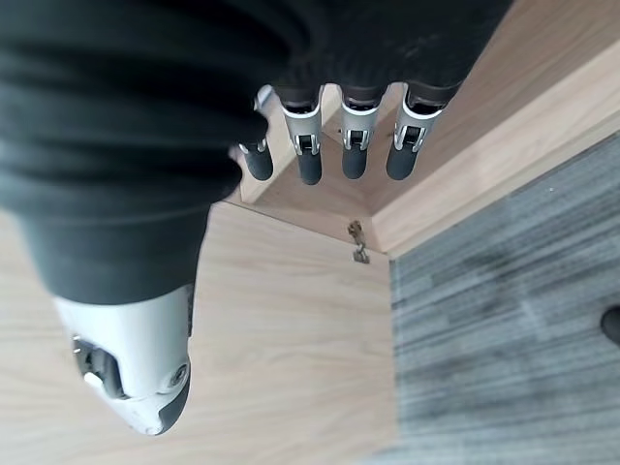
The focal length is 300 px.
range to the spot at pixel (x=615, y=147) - 21 inches.
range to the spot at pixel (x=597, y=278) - 20 inches.
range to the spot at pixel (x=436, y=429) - 26 inches.
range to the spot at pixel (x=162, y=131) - 2 inches.
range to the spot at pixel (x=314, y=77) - 3 inches.
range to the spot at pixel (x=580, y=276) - 21 inches.
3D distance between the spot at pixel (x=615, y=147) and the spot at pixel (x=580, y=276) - 9 inches.
